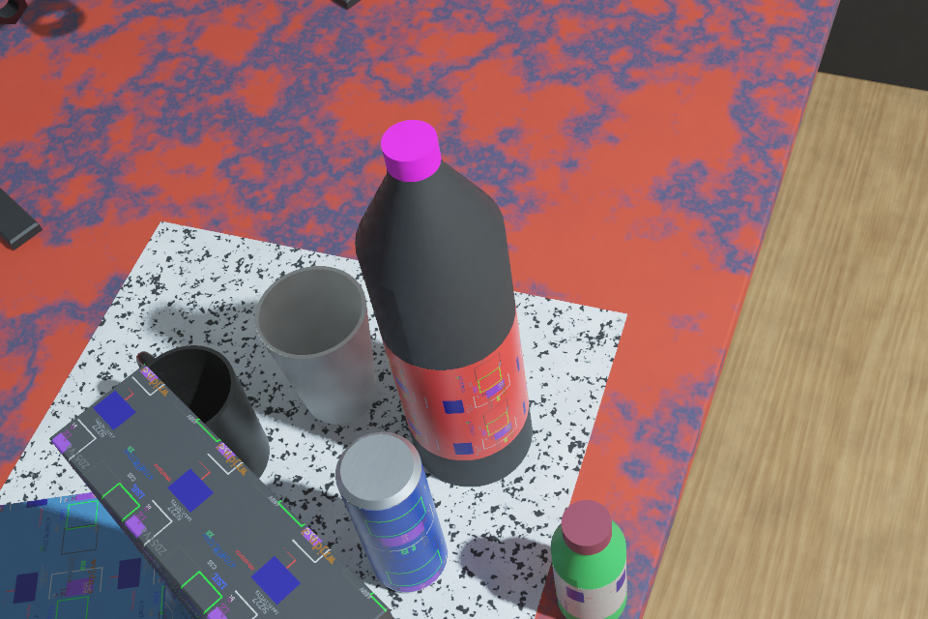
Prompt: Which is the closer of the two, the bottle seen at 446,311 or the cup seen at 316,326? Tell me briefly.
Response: Pretty sure it's the bottle.

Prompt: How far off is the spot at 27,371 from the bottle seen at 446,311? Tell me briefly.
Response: Somewhere around 44.5 cm.

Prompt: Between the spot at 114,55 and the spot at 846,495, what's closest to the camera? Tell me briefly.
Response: The spot at 114,55 is closest.

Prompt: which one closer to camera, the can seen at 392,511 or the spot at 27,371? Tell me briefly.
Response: It's the can seen at 392,511.

